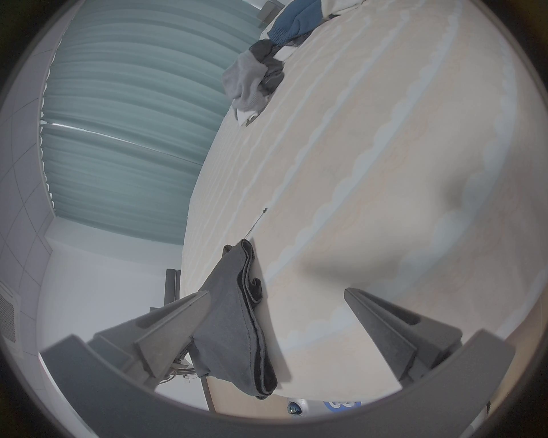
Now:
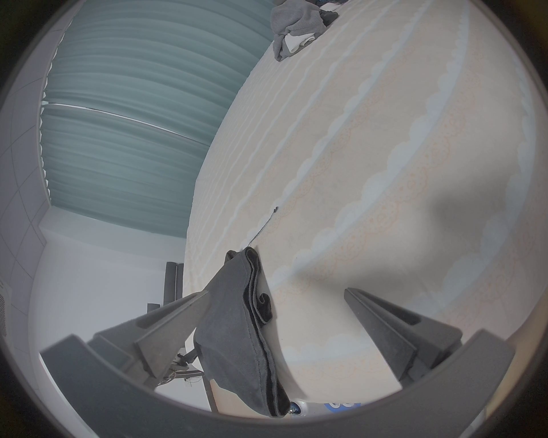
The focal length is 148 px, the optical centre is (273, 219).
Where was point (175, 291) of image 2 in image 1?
[175, 295]
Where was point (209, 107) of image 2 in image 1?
[199, 129]
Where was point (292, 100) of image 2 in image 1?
[227, 203]
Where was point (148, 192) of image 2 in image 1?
[147, 206]
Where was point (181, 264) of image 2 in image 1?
[179, 270]
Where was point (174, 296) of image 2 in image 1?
[174, 299]
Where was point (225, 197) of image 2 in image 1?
[200, 250]
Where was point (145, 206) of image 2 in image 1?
[144, 218]
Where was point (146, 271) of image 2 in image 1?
[147, 276]
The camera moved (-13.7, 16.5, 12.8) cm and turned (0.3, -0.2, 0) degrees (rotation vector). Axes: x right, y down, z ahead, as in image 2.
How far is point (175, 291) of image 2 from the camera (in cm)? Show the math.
In image 1: (175, 295)
Lens distortion: too large to triangulate
Estimated depth ≈ 170.0 cm
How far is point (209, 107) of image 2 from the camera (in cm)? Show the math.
In image 1: (199, 129)
Lens distortion: too large to triangulate
Estimated depth ≈ 112.7 cm
